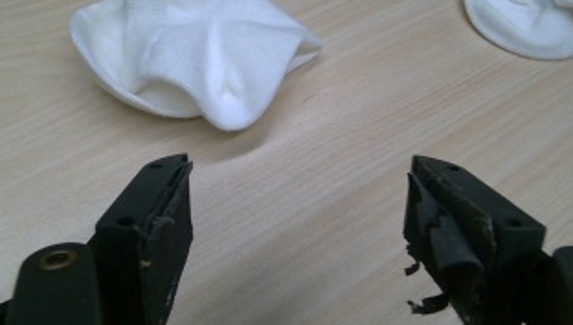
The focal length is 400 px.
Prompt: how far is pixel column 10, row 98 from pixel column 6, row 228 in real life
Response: approximately 5.6 centimetres

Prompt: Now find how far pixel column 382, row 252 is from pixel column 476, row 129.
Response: approximately 7.9 centimetres

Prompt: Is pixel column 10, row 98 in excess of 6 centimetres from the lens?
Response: yes

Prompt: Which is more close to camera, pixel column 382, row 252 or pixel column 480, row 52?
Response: pixel column 382, row 252

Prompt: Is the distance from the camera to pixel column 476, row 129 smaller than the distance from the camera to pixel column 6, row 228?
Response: no

